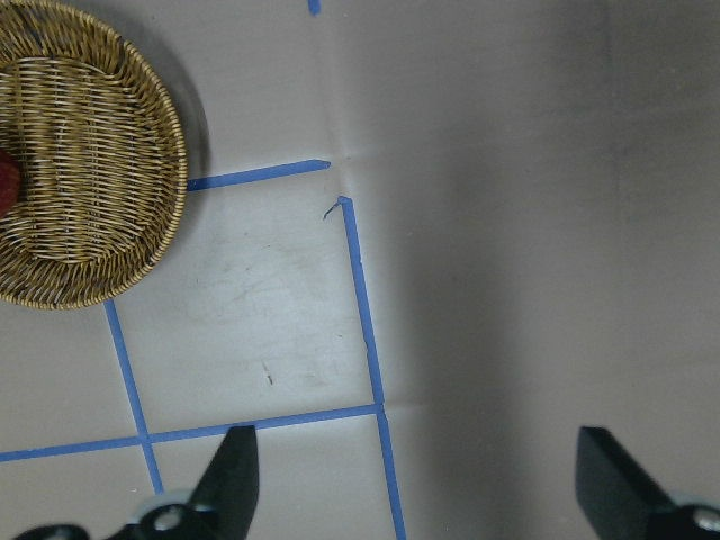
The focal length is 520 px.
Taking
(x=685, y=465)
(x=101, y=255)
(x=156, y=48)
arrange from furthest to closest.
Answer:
(x=685, y=465) > (x=101, y=255) > (x=156, y=48)

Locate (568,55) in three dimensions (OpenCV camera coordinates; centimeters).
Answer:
(17.0, -17.8, 43.4)

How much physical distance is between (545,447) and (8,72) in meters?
0.589

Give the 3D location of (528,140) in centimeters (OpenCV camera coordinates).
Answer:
(14.1, -11.1, 44.8)

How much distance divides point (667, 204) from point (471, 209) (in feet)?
0.562

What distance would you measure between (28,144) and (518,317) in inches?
18.18

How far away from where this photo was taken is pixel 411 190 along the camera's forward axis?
45.9 centimetres

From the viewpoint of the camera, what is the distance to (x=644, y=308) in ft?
1.559

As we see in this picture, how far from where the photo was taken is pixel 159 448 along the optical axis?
0.515m

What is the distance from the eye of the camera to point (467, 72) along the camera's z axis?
17.27 inches

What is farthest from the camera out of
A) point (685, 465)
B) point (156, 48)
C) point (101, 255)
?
point (685, 465)

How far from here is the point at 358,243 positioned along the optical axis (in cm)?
47.0

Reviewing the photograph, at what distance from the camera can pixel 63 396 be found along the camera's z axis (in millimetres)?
506

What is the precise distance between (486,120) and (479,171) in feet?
0.141

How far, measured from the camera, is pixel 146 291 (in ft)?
1.584

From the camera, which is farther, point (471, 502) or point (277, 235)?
point (471, 502)

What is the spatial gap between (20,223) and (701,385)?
64.5cm

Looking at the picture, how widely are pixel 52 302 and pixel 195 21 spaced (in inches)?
10.61

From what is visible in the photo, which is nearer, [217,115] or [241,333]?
[217,115]

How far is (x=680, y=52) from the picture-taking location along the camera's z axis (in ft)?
1.417

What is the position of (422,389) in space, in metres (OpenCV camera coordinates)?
(0.055, 0.115, 0.496)

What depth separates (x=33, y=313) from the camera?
49.0 centimetres
